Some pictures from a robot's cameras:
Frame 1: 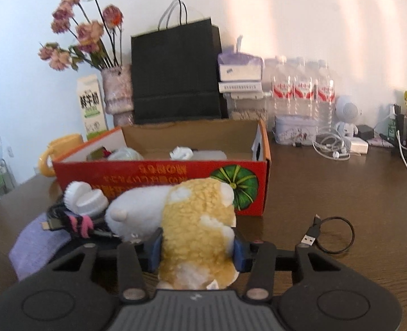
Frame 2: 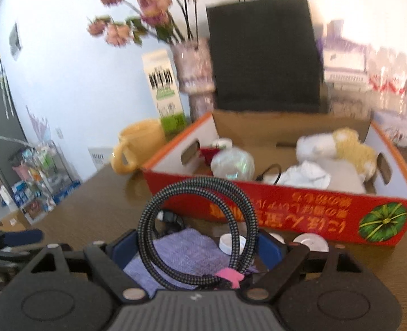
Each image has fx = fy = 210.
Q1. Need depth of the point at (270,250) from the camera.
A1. 9.7 centimetres.

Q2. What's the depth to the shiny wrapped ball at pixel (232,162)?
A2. 26.8 centimetres.

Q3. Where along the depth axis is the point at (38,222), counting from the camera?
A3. 32.4 centimetres.

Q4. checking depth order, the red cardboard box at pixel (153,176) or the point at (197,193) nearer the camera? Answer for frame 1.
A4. The point at (197,193).

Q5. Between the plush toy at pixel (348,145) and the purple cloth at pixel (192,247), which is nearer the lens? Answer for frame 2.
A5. The purple cloth.

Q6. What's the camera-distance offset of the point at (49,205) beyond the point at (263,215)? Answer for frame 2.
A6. 139.4 centimetres.

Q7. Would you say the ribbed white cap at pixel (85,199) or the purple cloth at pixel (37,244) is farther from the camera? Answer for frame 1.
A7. The ribbed white cap.

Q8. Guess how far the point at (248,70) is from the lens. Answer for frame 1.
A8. 45.4 centimetres.

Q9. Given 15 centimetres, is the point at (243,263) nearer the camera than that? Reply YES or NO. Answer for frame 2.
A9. YES.

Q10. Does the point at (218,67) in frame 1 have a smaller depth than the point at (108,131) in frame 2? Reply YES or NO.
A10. YES.

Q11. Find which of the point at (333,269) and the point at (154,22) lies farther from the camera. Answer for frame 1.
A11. The point at (154,22).

